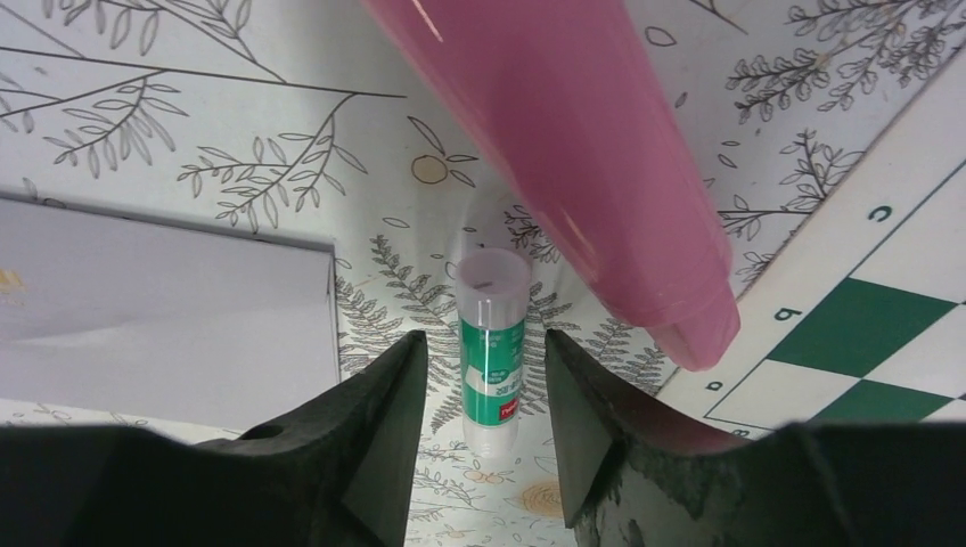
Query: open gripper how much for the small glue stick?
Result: 1.7 centimeters.
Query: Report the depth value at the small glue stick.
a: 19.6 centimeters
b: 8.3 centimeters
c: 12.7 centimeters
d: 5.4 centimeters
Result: c
